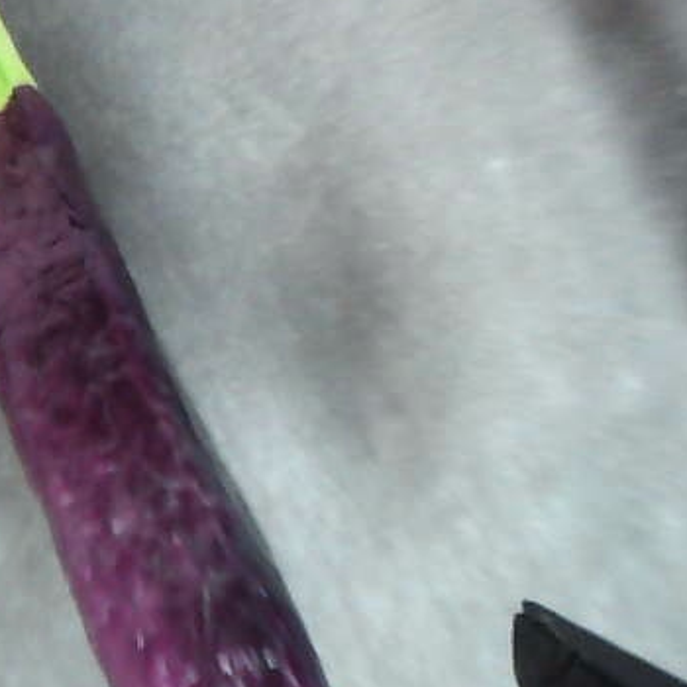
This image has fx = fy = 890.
The eggplant at (197, 636) lies ahead of the gripper tips, along the gripper axis, by 3.2 centimeters.
Aligning the claw with the eggplant at (197, 636) in the end effector's frame takes 0.8 centimeters left and 2.0 centimeters down.
